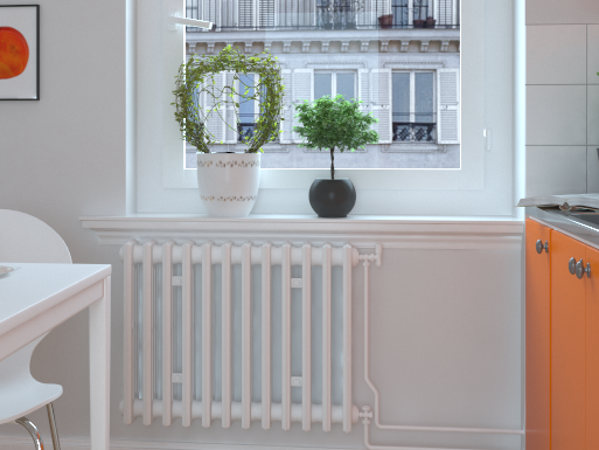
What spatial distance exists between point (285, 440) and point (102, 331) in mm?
1265

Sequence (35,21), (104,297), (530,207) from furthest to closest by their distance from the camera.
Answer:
1. (35,21)
2. (530,207)
3. (104,297)

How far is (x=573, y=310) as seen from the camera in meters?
2.57

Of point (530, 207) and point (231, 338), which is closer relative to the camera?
point (530, 207)

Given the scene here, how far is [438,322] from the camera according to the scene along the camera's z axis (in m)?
3.40

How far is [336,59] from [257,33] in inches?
11.3

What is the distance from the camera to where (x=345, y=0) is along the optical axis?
11.5 feet

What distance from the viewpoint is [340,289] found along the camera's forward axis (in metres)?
3.41

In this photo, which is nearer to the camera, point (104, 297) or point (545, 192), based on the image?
point (104, 297)

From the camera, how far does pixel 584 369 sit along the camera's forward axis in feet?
8.09

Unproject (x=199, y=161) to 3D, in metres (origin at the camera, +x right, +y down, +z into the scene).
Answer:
(-0.33, -0.21, 3.39)

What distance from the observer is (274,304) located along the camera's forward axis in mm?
3427

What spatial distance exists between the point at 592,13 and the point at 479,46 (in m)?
0.40

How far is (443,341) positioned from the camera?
3.41 m

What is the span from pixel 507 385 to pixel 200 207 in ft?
3.83

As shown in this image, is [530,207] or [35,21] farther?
[35,21]

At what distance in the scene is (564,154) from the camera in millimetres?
3252

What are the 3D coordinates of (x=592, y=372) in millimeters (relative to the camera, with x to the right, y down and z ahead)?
(646, 322, 2383)

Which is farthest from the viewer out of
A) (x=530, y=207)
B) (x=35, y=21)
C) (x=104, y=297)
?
(x=35, y=21)

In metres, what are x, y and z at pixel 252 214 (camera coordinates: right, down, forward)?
(-0.16, -0.04, 3.52)

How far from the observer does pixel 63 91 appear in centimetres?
341

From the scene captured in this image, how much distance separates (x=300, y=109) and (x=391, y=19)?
451mm

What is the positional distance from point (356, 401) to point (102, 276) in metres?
1.38
